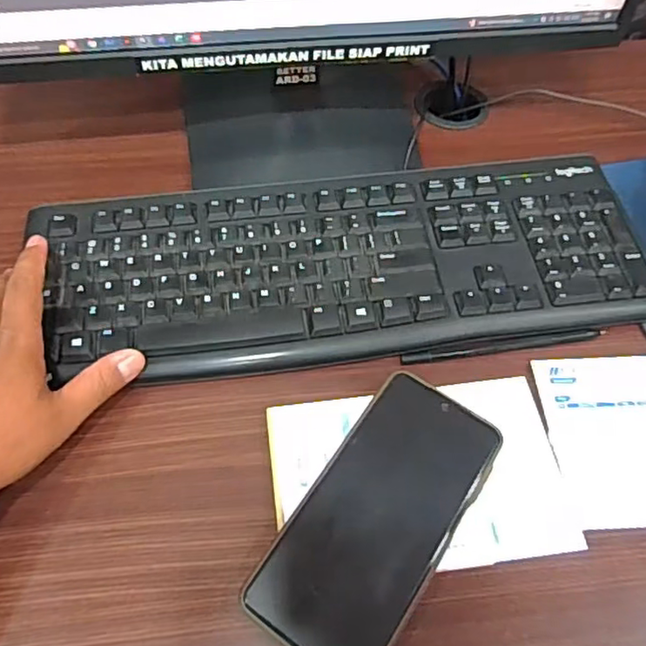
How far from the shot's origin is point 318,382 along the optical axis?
38.6 cm

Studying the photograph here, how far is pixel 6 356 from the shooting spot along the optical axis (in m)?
0.333

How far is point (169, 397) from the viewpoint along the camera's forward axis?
1.251 ft

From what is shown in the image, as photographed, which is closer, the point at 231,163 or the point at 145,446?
the point at 145,446

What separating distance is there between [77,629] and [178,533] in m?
0.069

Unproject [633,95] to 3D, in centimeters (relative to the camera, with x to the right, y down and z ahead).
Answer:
(28.7, -21.1, 56.0)

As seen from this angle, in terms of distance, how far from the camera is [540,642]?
1.037 feet

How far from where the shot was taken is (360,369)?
391mm

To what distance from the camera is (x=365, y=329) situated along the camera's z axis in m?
0.393

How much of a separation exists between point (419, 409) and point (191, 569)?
15.9 centimetres

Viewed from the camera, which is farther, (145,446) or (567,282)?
(567,282)

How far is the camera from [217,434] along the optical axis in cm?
36.9

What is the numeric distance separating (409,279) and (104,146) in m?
0.293

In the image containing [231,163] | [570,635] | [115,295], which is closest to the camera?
[570,635]

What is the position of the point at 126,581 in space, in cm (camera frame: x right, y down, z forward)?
(-10.8, 14.2, 32.5)

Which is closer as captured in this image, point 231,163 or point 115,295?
point 115,295

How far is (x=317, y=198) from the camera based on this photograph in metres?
0.445

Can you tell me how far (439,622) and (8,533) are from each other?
246 millimetres

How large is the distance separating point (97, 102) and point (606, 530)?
0.521m

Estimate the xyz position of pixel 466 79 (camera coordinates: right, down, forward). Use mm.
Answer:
(129, -220, 539)

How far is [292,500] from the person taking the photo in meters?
0.342

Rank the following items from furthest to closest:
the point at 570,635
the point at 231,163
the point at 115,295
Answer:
the point at 231,163
the point at 115,295
the point at 570,635

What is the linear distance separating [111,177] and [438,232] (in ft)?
0.889
